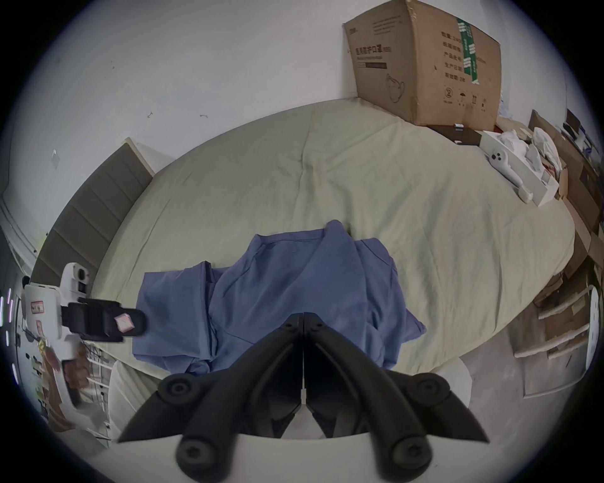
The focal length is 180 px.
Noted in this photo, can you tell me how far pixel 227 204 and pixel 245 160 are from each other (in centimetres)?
21.4

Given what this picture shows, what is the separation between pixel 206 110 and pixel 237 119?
8.04 inches

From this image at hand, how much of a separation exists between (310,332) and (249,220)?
0.280 metres

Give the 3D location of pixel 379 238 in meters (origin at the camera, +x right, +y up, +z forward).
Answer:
(0.111, 0.004, 0.241)

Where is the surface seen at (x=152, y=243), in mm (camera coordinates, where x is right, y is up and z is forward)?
(-424, -5, 393)

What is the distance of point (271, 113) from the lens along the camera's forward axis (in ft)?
2.852

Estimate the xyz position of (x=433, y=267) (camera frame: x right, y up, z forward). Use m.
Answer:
(0.177, -0.034, 0.196)

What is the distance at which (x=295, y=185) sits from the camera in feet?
1.170

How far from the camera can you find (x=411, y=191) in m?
0.278

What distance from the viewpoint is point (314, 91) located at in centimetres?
79.0

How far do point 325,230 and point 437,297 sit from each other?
0.590 ft

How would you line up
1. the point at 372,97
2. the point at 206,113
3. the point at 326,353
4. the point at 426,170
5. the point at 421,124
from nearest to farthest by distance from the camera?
the point at 326,353 → the point at 426,170 → the point at 421,124 → the point at 372,97 → the point at 206,113

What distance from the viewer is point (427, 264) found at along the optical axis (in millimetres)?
201

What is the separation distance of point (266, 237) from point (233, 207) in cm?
15.2

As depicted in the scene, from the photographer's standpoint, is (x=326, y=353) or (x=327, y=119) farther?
(x=327, y=119)

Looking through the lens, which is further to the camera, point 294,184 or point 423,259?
point 294,184

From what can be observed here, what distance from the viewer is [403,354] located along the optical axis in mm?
152

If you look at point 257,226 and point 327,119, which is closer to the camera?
point 257,226

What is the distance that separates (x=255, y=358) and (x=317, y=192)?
30.2cm

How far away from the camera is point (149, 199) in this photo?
0.631m

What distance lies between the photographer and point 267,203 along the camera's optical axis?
34.4 cm

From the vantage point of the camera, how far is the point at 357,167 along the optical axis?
0.350 metres

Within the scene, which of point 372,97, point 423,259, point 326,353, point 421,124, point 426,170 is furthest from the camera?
point 372,97
